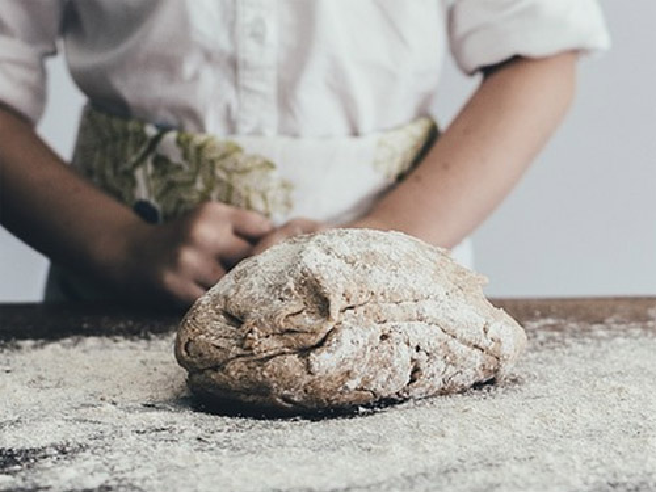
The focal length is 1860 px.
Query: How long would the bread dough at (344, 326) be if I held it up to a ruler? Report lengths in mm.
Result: 224 mm
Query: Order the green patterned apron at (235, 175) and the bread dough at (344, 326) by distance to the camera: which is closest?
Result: the bread dough
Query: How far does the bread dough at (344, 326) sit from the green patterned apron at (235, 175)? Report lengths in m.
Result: 0.431 m
